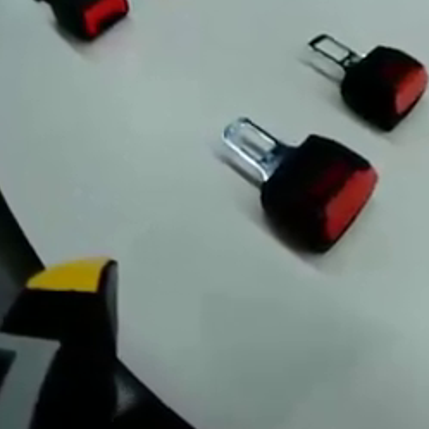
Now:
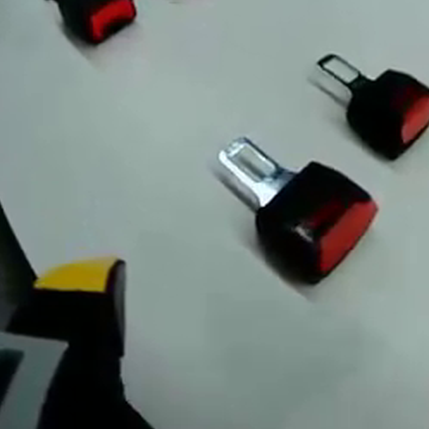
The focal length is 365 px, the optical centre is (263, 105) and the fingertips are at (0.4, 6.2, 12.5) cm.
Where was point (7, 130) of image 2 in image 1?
[6, 127]
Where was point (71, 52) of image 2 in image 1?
[65, 49]
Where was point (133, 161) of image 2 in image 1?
[133, 149]
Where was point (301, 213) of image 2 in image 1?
[304, 184]
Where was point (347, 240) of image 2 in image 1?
[351, 208]
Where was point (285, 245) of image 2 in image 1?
[290, 216]
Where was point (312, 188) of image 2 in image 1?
[313, 160]
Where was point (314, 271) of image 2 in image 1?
[321, 239]
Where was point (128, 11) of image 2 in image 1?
[121, 5]
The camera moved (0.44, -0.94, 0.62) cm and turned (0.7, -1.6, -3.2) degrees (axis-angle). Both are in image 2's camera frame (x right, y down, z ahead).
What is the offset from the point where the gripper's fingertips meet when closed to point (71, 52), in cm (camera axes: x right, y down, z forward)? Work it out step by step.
Same point in image 1: (65, 49)
Lens distortion: too large to triangulate
Depth ~ 27.6 cm
Right of the camera ~ -16.2 cm
Down from the camera ~ -4.5 cm
From the fingertips = (right, down, depth) - fingertips = (-16.2, -4.5, 27.6) - (0.4, 6.2, 12.5) = (-16.6, -10.7, 15.1) cm
Between the fingers? no
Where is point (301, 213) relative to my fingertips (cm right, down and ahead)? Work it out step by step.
Same point in image 1: (304, 184)
Lens distortion: too large to triangulate
Depth ~ 16.6 cm
Right of the camera ~ 1.8 cm
Down from the camera ~ 5.1 cm
From the fingertips = (right, down, depth) - fingertips = (1.8, 5.1, 16.6) - (0.4, 6.2, 12.5) = (1.4, -1.1, 4.1) cm
Between the fingers? no
